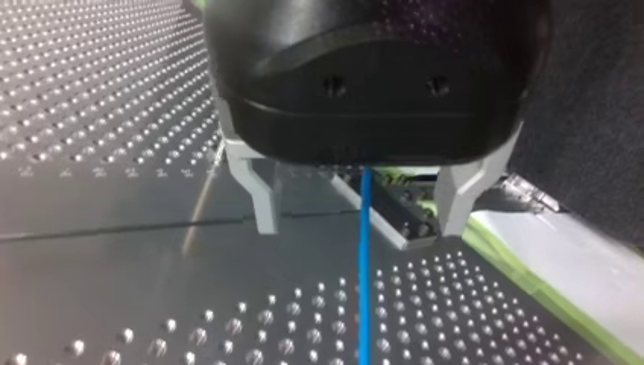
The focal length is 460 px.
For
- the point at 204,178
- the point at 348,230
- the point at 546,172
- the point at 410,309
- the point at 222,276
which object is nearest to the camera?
the point at 222,276

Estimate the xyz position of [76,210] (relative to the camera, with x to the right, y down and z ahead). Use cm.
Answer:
(-13.5, 0.7, 25.0)

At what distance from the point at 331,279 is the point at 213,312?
0.297 feet

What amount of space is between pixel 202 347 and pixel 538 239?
1.488 feet

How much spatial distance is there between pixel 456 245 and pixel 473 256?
0.058 feet

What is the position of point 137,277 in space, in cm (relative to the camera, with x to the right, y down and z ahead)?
(-9.4, 4.0, 22.9)

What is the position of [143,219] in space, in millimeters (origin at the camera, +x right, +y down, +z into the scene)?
(-106, 13, 267)

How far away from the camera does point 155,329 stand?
0.683ft

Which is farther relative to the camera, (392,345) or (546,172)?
(546,172)

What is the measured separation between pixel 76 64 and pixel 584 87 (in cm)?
64.5

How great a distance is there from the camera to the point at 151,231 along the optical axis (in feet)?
0.86

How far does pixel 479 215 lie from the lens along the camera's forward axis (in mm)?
500

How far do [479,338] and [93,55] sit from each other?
0.41m

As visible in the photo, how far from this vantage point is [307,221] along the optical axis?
1.144 feet

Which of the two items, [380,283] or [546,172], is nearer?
[380,283]

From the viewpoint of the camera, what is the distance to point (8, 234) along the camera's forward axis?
21.7 cm

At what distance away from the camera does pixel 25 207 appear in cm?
23.6

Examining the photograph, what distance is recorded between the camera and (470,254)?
424mm

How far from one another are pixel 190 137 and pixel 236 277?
0.16m

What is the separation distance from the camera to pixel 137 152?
0.33m

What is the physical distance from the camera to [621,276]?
1.859ft

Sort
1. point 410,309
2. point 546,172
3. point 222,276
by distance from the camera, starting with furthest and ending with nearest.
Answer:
point 546,172 > point 410,309 > point 222,276

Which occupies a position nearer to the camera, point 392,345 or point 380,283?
point 392,345
